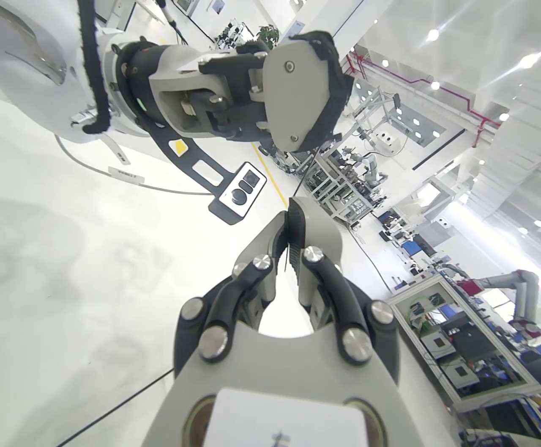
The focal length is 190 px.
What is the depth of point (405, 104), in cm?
602.0
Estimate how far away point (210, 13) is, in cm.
511.9
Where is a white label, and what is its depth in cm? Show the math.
Location: (245, 418)
Opposite edges: (211, 417), (363, 417)
Span in pixels = 363 - 211 = 152 px
Actual span: about 3.5 cm
Distance from the camera = focal length * actual span / span in pixels = 190 * 3.5 / 152 = 4.4 cm
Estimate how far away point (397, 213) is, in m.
6.03
